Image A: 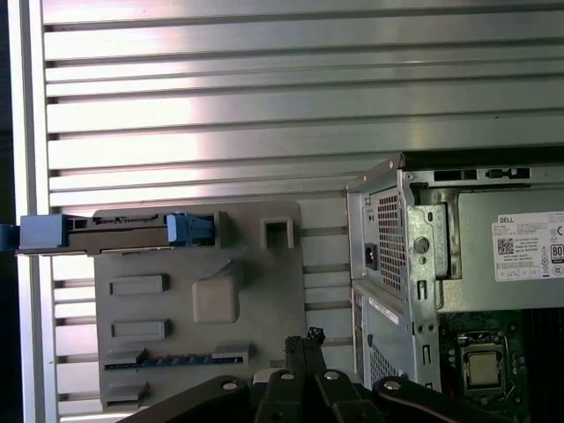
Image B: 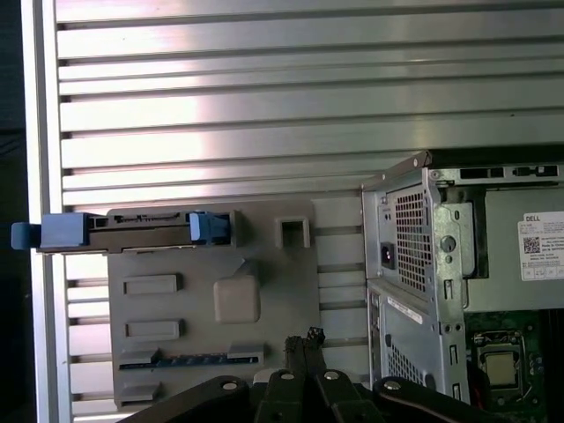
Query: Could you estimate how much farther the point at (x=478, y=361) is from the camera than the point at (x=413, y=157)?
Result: 0.125 metres.
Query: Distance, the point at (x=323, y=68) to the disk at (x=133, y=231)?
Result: 0.273 metres.
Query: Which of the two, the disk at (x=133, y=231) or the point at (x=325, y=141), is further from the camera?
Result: The point at (x=325, y=141).
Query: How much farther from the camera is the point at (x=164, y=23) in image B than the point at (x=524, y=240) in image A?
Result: 0.157 metres.
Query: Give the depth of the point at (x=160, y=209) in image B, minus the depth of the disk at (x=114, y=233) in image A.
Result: 0.149 metres.
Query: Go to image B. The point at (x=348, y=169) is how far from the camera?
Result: 0.377 metres.
